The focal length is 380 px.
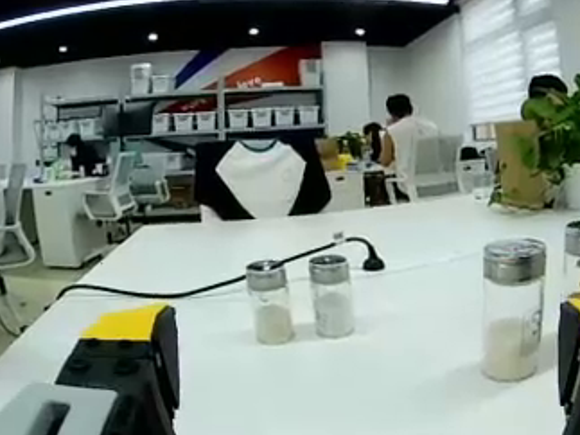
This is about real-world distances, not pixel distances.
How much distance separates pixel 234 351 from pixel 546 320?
34.7 cm

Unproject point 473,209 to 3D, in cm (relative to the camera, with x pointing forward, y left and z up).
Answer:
(100.2, -52.4, 1.0)

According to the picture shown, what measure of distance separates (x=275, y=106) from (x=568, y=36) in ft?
12.290

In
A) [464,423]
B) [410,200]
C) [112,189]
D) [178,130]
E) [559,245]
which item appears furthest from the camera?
[178,130]

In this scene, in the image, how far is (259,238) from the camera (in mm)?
940

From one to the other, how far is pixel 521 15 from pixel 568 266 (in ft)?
11.292

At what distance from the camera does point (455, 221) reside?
2.896 feet

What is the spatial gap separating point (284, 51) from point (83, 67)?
3.191 meters

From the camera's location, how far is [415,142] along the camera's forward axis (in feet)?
8.533

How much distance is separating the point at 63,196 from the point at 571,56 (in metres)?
4.349

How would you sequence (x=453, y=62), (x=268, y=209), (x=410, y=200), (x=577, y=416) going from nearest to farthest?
(x=577, y=416), (x=268, y=209), (x=410, y=200), (x=453, y=62)

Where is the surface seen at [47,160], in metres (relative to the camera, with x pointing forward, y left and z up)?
(4.785, 3.689, 0.603)

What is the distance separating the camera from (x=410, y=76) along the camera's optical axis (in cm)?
520.5

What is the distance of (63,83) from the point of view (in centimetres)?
487.2

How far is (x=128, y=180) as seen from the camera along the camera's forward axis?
10.386 feet

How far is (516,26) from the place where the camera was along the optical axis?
8.806ft

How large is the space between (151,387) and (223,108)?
5.077 m

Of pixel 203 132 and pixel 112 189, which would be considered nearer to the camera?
pixel 112 189

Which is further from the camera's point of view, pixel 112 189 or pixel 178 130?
pixel 178 130

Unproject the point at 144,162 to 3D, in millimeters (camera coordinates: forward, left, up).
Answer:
(4503, 1857, 603)

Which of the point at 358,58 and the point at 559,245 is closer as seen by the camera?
the point at 559,245

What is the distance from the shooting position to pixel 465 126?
389.2 centimetres

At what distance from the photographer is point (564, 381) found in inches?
3.29
